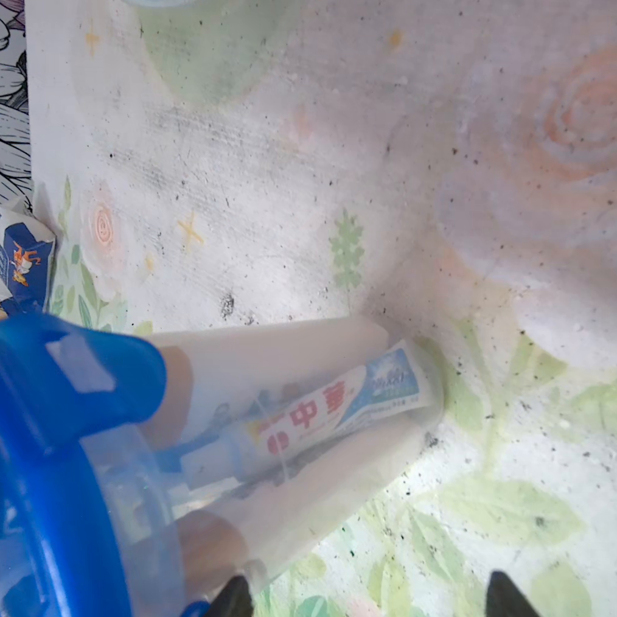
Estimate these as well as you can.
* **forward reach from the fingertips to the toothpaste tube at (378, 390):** 7.5 centimeters
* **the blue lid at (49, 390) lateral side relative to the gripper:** Left
